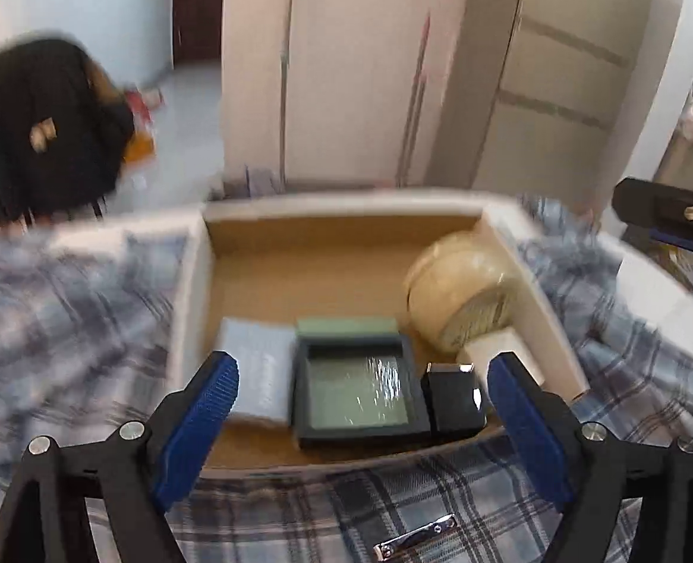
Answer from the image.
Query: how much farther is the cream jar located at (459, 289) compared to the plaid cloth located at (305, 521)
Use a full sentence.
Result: The distance from the camera to the cream jar located at (459, 289) minus the distance to the plaid cloth located at (305, 521) comes out to 39 mm.
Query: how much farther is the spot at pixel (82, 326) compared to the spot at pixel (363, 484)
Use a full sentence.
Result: The distance from the camera to the spot at pixel (82, 326) minus the distance to the spot at pixel (363, 484) comes out to 41 mm.
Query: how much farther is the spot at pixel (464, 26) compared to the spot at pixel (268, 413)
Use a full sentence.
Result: The distance from the camera to the spot at pixel (464, 26) minus the distance to the spot at pixel (268, 413) comes out to 921 mm.
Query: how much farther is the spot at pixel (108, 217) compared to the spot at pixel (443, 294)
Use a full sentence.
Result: The distance from the camera to the spot at pixel (108, 217) minus the distance to the spot at pixel (443, 294) comes out to 1261 mm.
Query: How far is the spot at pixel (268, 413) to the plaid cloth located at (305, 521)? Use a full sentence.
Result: The distance separating the spot at pixel (268, 413) and the plaid cloth located at (305, 521) is roughly 63 mm.
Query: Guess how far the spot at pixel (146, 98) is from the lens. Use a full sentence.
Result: Seen from the camera, the spot at pixel (146, 98) lies at a depth of 2435 mm.
